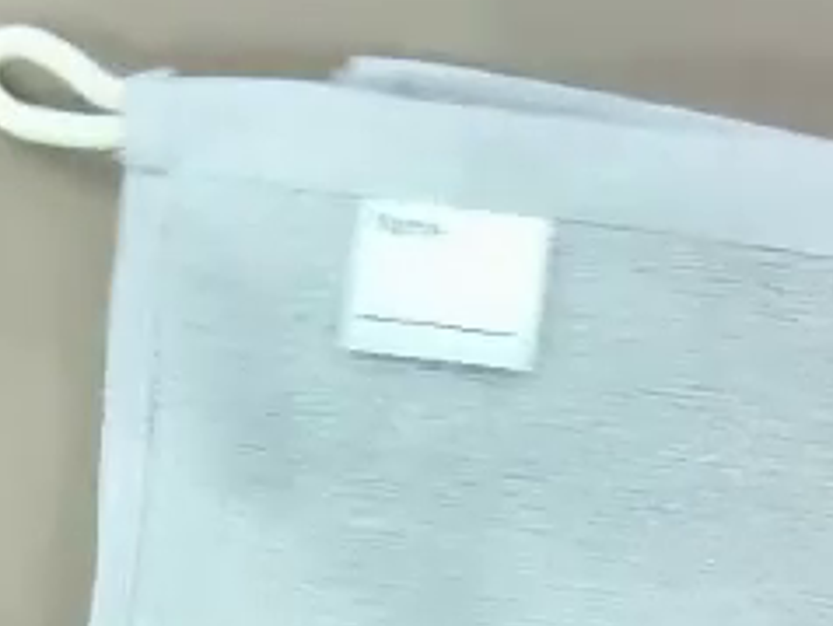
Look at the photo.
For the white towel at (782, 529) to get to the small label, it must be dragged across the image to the left.
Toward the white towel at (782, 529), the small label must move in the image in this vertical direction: down.
